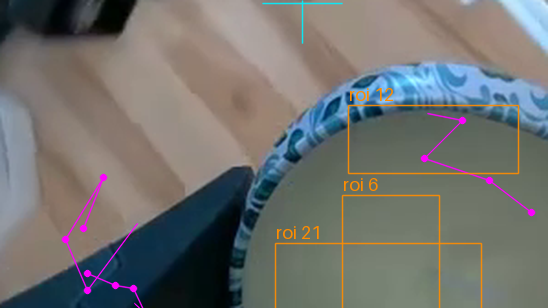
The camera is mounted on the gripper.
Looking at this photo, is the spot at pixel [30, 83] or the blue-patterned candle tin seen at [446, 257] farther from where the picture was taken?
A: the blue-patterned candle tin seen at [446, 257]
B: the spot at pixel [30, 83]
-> B
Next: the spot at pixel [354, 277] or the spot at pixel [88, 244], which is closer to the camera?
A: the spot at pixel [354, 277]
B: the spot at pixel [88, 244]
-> A
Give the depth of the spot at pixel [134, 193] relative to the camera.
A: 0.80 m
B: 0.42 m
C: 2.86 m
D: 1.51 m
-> B
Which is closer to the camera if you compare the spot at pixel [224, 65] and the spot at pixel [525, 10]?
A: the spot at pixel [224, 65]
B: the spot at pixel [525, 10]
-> B
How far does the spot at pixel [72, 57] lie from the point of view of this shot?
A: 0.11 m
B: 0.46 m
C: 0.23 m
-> B
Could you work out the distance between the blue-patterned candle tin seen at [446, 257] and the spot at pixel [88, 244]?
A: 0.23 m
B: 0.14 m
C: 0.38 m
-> C
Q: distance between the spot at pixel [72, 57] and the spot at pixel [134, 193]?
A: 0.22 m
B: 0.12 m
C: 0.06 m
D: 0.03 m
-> B
